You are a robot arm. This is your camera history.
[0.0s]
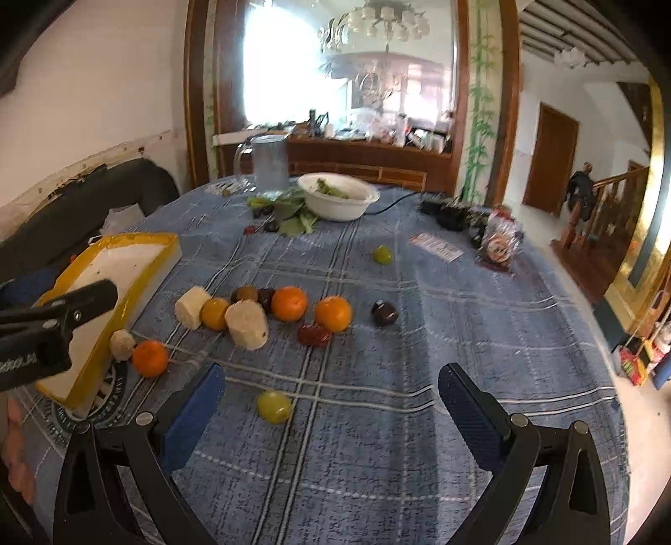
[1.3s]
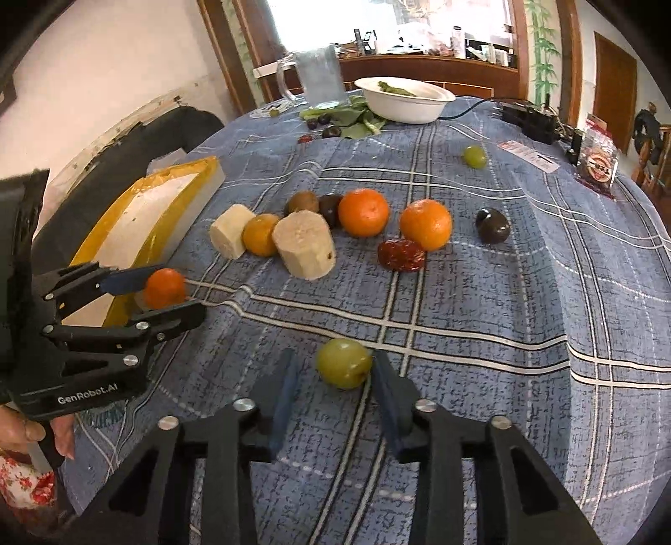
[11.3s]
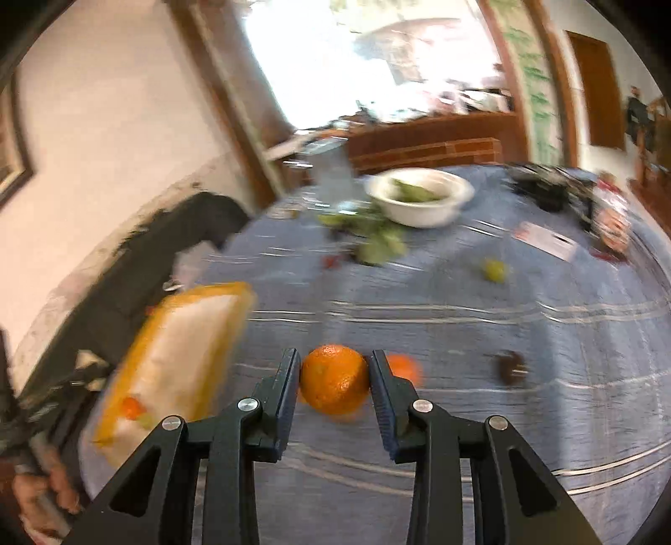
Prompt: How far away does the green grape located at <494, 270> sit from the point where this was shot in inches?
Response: 9.0 inches

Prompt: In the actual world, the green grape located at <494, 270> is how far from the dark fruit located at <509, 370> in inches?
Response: 4.7 inches

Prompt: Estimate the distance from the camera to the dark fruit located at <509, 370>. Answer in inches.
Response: 5.9 inches

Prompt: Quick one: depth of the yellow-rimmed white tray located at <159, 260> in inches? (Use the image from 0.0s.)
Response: 11.1 inches

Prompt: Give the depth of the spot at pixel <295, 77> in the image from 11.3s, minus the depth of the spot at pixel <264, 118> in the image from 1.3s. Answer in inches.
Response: 22.5 inches

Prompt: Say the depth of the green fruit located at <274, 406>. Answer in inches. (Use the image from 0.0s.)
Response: 6.4 inches

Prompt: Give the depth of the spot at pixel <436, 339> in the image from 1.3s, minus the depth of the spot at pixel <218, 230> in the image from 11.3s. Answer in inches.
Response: -43.0 inches

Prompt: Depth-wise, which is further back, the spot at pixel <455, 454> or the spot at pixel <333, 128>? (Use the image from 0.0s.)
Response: the spot at pixel <333, 128>

